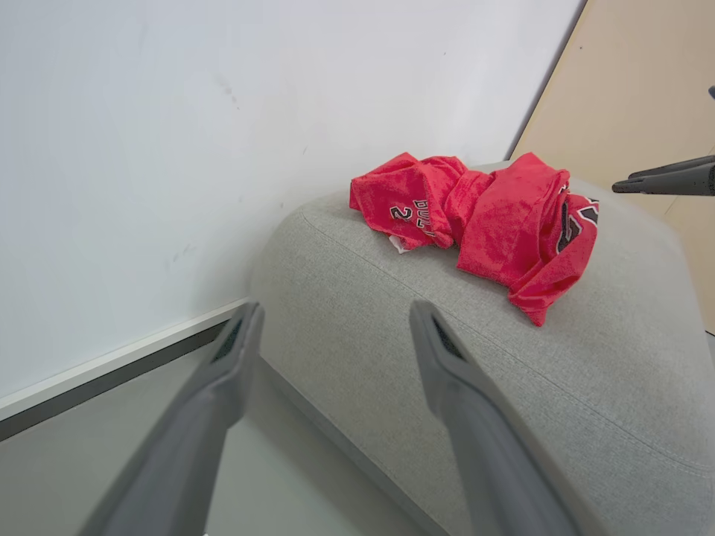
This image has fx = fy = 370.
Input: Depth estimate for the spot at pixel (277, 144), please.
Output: Approx. 55.8 cm
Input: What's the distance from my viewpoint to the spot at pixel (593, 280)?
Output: Approx. 44.6 cm
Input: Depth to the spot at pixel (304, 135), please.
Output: Approx. 59.9 cm
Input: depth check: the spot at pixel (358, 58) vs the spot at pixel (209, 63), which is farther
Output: The spot at pixel (358, 58)
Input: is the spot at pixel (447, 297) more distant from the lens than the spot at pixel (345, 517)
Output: No
